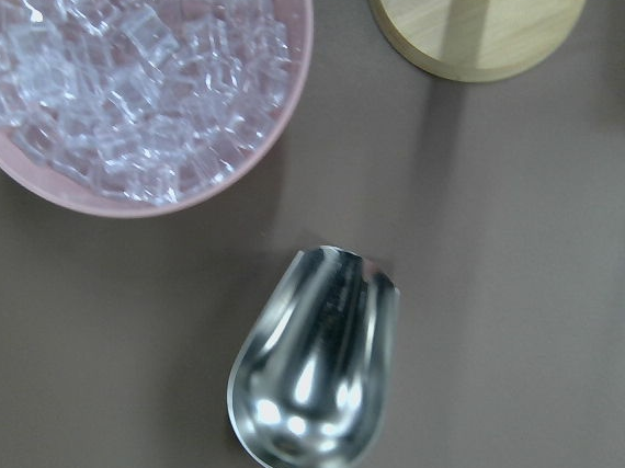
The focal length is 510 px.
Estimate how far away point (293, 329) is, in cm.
32.8
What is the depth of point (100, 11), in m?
0.324
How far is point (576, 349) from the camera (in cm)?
34.7
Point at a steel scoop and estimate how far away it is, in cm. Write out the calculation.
Location: (309, 375)
Edges: (230, 372), (385, 394)
Apparent size = sqrt((385 - 230)^2 + (394 - 372)^2) = 157 px
Actual size ≈ 10.3 cm
Depth = focal length * actual size / apparent size = 510 * 10.3 / 157 = 33.5 cm
